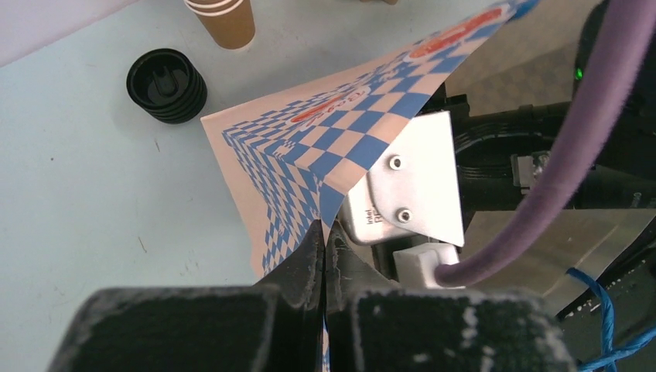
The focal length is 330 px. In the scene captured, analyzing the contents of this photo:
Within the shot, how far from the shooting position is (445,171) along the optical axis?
0.398 ft

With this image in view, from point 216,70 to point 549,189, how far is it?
1.686 feet

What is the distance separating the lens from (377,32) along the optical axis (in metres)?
0.511

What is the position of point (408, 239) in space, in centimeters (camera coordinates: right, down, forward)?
(3.0, 2.0, 12.4)

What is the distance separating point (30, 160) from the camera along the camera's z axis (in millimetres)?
476

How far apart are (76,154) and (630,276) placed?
2.442 feet

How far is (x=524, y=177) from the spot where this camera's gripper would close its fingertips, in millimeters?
100

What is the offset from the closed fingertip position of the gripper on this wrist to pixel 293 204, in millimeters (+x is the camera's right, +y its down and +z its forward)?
(-16, -9, 13)

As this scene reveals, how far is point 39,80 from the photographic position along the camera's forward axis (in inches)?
20.33

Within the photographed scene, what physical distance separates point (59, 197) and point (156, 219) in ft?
0.486

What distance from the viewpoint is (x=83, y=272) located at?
1.398 ft

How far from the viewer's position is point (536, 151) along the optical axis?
16.1cm

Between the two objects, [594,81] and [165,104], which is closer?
[594,81]

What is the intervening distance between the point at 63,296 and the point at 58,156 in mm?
200

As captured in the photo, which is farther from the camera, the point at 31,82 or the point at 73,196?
the point at 31,82

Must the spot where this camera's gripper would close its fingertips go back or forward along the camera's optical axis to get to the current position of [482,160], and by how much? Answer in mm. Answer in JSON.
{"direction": "forward", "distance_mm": 22}

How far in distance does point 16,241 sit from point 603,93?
613 mm

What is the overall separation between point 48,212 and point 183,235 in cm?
19.8

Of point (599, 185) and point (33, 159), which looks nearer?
point (599, 185)

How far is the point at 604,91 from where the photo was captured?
0.065 m

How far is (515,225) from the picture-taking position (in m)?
0.085

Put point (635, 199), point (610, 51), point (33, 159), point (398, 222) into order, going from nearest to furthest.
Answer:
point (610, 51), point (398, 222), point (635, 199), point (33, 159)

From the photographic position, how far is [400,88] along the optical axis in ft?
0.402

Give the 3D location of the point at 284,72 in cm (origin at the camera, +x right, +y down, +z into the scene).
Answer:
(-6.8, -17.2, 49.8)

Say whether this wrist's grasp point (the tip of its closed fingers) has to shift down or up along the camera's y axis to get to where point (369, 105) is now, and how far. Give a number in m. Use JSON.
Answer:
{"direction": "up", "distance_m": 0.050}

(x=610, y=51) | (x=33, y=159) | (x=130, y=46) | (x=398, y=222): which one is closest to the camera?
(x=610, y=51)

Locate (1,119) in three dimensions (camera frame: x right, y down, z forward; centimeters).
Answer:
(-49.6, -10.2, 49.9)
